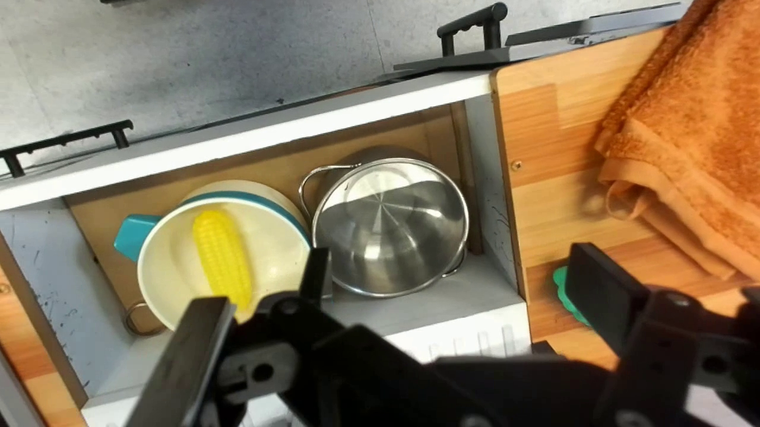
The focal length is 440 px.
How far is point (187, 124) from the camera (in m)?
0.794
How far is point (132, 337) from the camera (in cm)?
38.8
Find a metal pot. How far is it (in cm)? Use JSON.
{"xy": [392, 217], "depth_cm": 36.2}
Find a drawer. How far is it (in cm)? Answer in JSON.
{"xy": [69, 328], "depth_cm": 31.6}
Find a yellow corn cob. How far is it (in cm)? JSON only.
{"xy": [215, 230], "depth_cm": 33.9}
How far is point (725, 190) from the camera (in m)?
0.274
